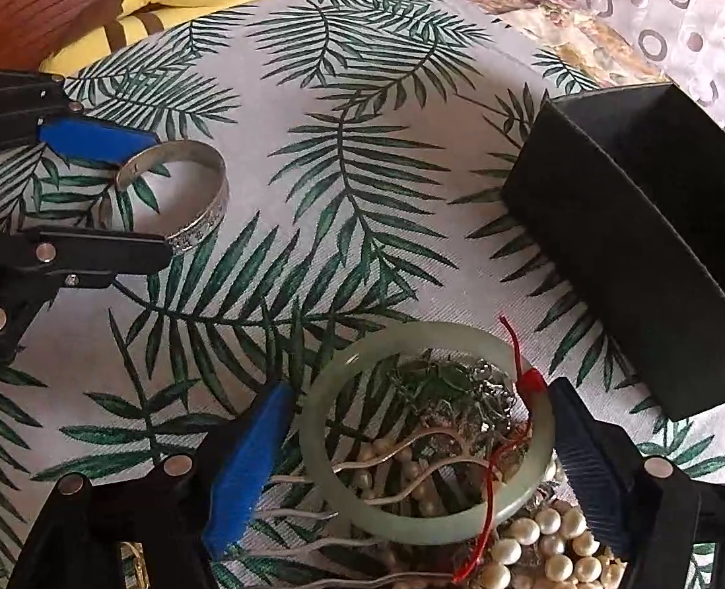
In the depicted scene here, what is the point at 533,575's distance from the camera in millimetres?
79

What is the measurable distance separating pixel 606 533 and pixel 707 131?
0.216 meters

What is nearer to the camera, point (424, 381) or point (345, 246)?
point (424, 381)

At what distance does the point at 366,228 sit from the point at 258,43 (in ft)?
0.562

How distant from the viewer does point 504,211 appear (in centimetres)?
17.1

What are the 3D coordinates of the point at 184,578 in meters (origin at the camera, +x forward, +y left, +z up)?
(0.048, 0.030, -0.044)

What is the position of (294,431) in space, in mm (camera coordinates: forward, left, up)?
(123, 22, -43)

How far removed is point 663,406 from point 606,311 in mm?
48

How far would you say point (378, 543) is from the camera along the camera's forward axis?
0.104 m

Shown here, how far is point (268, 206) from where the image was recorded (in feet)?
0.534

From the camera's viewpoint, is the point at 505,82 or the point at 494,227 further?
the point at 505,82

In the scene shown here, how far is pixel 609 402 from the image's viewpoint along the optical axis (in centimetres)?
13.1

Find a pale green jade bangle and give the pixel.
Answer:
[426,436]

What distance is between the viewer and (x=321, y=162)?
17.7 centimetres

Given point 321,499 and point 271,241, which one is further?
point 271,241

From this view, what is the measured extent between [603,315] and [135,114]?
0.839ft

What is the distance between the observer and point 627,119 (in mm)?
164

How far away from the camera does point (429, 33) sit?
0.250m
